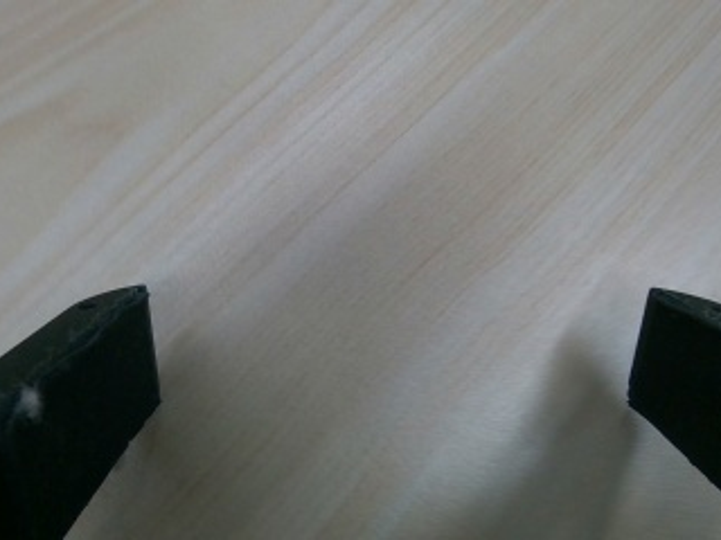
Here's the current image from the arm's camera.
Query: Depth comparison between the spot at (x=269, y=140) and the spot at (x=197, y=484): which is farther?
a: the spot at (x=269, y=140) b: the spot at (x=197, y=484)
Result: a: the spot at (x=269, y=140)
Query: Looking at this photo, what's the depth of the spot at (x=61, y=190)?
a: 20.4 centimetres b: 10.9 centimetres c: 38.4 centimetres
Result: b: 10.9 centimetres
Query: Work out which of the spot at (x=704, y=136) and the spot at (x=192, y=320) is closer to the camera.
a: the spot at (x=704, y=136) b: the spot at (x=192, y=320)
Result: b: the spot at (x=192, y=320)
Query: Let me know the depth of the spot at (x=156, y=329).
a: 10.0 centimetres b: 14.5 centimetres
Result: a: 10.0 centimetres
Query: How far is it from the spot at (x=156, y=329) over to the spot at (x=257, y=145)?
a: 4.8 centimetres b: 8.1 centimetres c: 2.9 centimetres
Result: a: 4.8 centimetres
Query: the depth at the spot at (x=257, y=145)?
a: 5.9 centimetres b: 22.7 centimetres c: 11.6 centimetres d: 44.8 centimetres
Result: c: 11.6 centimetres
